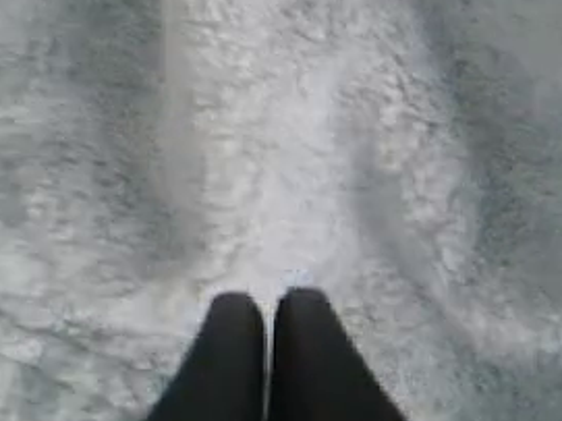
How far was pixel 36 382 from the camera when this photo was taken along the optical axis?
0.579ft

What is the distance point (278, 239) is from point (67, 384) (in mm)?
44

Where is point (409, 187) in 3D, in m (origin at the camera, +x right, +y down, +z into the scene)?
(0.021, -0.004, 0.164)

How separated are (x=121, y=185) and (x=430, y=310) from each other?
5.4 centimetres

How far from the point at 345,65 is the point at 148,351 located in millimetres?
58

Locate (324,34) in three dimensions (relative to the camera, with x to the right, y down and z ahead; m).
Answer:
(0.007, -0.028, 0.160)

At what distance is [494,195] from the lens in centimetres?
16.4

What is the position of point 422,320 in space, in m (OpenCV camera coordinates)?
(0.023, 0.018, 0.171)

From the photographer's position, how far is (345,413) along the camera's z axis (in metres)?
0.091

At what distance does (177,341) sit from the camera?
17.4 cm

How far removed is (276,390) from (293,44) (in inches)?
2.87

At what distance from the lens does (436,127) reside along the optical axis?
162 mm

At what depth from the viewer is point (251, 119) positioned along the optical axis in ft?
0.530

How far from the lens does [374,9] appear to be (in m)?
0.159

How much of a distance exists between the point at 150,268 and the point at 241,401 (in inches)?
3.15

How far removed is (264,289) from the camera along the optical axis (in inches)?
6.74

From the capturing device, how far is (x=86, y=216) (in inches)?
6.63
